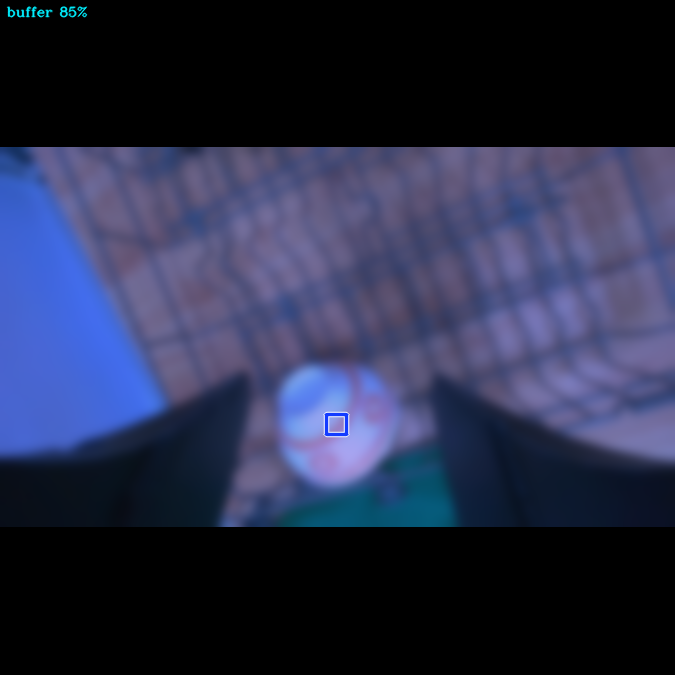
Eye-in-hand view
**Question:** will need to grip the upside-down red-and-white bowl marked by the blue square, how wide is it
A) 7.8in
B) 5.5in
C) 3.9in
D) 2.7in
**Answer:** C) 3.9in

